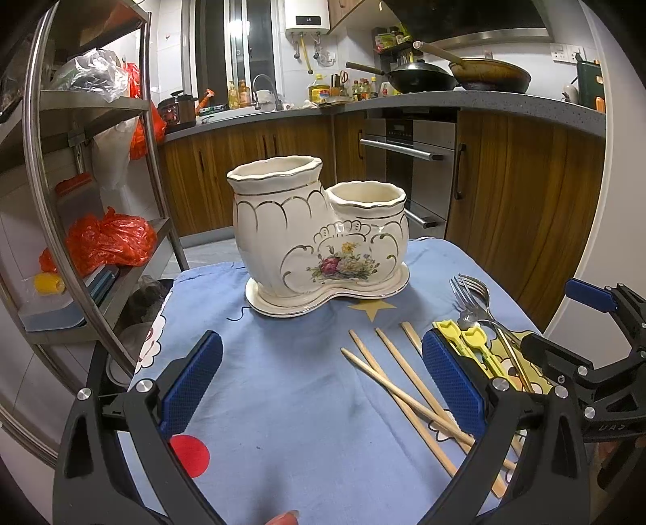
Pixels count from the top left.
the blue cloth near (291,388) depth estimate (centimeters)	19
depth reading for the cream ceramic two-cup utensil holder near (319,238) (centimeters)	21
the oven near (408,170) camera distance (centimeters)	78
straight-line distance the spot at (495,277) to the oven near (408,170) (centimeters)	47
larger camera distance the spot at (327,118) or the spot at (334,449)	spot at (327,118)
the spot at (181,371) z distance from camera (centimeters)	8
